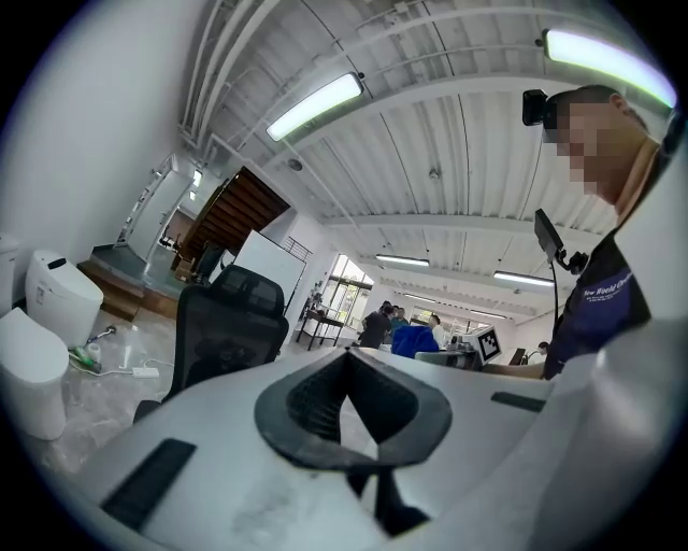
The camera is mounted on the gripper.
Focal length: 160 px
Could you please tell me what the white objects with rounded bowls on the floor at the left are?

They are toilets.

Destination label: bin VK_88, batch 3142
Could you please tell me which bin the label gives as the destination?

Bin VK_88

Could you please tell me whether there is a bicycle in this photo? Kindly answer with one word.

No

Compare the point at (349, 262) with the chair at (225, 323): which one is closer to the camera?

The chair at (225, 323)

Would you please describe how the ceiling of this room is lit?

The ceiling has bright, long white light fixtures that are switched on.

